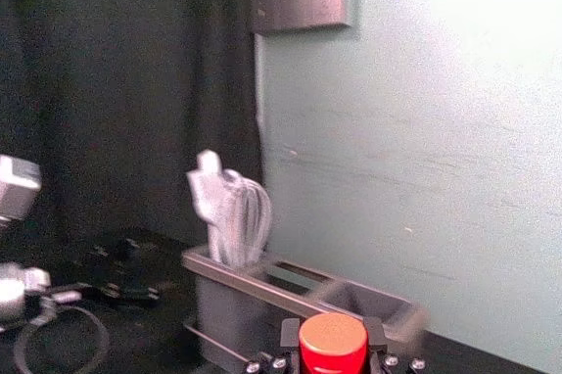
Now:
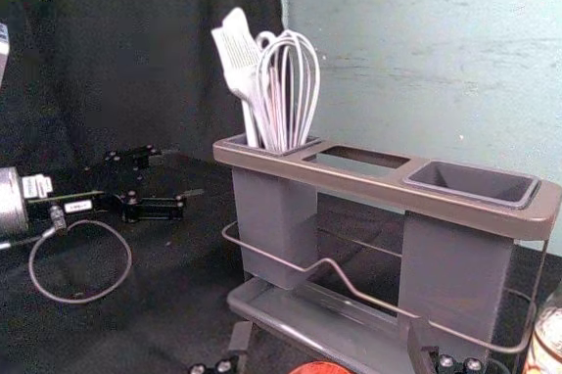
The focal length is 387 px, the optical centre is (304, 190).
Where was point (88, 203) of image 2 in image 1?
[75, 294]
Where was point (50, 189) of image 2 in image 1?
[43, 282]
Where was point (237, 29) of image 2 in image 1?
[210, 170]
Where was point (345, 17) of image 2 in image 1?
[311, 121]
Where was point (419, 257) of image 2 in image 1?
hidden
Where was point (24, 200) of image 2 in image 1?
[21, 291]
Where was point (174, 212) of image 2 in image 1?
[149, 303]
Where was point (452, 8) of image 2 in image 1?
[398, 124]
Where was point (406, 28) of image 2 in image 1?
[362, 136]
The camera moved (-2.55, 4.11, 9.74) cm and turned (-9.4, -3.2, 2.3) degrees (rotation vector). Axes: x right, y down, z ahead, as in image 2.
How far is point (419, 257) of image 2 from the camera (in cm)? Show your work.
Match in image 1: hidden, so can't triangulate
Depth ~ 23.0 cm
